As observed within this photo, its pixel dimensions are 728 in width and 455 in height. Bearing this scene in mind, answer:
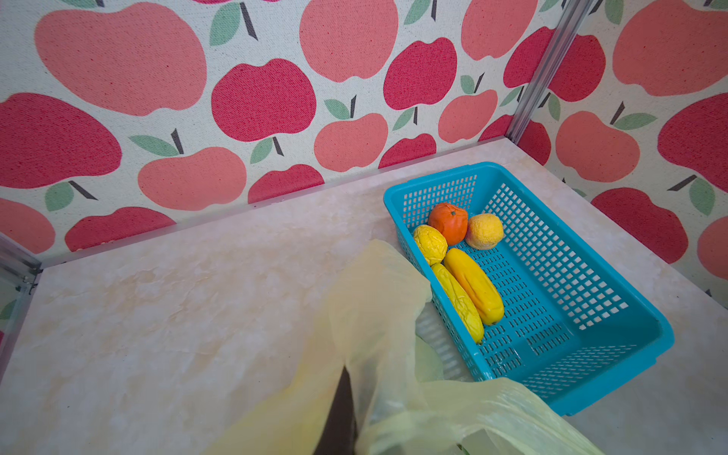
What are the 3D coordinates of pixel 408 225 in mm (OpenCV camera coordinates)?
(102, 5, 521)

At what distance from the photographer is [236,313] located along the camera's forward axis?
1.384ft

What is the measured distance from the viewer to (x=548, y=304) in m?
0.442

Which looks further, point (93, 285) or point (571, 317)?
point (93, 285)

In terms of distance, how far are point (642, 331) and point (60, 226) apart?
36.89 inches

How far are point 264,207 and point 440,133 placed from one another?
1.615ft

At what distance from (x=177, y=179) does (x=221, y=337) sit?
299 mm

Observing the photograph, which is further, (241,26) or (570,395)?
(241,26)

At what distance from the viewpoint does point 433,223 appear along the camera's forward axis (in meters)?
0.497

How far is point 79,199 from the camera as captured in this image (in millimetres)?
452

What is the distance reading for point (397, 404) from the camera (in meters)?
0.064

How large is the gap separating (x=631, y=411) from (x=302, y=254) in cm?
54.1

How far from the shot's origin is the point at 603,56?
566mm

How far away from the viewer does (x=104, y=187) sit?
0.454 m

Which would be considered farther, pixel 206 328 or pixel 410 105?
pixel 410 105

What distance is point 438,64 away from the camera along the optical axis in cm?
56.4

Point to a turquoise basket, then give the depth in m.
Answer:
[630,355], 0.301 m

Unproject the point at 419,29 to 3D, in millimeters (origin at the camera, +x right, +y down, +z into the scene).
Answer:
(119, -352, 497)
